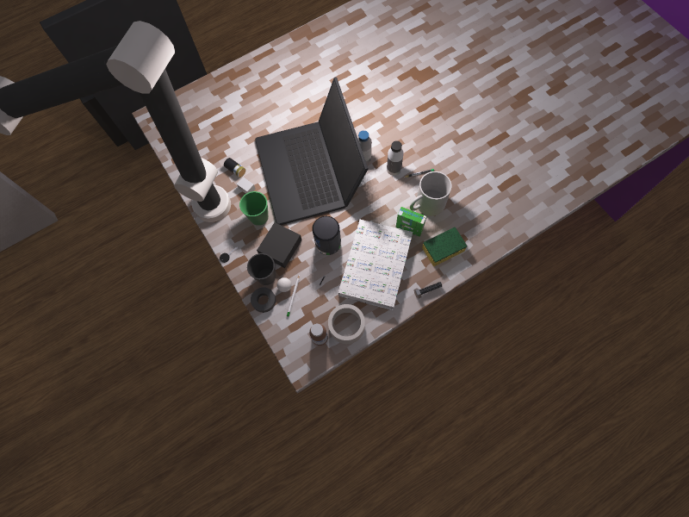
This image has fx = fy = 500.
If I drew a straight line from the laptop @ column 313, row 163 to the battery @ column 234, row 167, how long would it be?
0.24 m
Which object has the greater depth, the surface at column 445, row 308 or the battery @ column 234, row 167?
The surface at column 445, row 308
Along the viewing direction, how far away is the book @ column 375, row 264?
1.38 m
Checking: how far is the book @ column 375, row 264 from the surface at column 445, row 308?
1.03 m
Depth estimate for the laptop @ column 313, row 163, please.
1.52 m
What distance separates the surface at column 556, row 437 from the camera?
2.10 m
